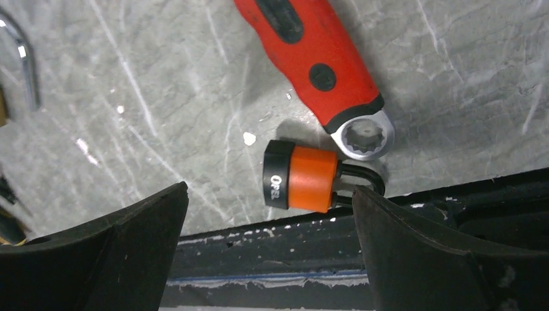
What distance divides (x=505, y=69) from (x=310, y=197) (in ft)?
0.367

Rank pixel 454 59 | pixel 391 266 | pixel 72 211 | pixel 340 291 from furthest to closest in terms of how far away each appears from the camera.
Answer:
1. pixel 72 211
2. pixel 340 291
3. pixel 454 59
4. pixel 391 266

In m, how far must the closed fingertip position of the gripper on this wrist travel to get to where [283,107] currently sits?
0.049

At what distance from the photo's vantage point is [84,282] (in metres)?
0.071

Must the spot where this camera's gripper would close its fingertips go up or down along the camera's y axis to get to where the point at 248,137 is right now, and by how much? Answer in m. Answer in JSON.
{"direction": "up", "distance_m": 0.030}

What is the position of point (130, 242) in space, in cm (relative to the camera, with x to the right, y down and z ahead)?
(-4.9, 2.9, 9.2)

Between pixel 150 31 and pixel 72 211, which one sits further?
pixel 72 211

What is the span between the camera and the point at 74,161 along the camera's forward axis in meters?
0.279

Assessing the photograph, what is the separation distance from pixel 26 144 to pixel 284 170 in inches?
11.66

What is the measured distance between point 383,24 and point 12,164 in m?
0.421

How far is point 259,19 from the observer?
12.5 centimetres

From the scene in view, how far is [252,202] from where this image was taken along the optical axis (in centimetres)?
22.5

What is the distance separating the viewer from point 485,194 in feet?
0.508

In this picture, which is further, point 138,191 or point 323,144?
point 138,191

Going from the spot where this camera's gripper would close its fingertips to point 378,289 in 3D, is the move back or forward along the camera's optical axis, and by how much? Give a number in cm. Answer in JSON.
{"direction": "back", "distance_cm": 4.2}

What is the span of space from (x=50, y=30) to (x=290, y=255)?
0.248 m

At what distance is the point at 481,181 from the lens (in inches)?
6.00

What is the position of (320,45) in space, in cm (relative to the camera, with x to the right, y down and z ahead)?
(1.8, -4.8, 12.3)

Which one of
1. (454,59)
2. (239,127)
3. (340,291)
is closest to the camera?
(454,59)

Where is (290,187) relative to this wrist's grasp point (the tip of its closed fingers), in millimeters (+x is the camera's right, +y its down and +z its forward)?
(12, 1, 19)

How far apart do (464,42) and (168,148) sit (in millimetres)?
199

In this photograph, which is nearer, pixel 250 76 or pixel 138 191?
pixel 250 76

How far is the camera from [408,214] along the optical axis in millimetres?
100

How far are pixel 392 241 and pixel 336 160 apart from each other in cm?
7.3

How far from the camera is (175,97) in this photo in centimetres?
18.7

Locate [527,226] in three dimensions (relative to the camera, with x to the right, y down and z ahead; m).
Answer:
(0.133, 0.039, 0.149)

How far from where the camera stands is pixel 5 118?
26.5cm
